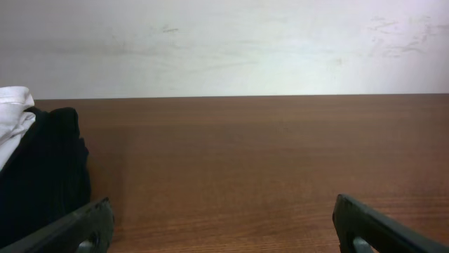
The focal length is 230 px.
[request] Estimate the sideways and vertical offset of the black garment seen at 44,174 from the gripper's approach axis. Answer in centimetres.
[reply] The gripper should go 20.5 cm to the left and 8.9 cm down.
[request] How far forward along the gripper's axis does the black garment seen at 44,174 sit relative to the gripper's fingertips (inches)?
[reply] Roughly 5.3 in.
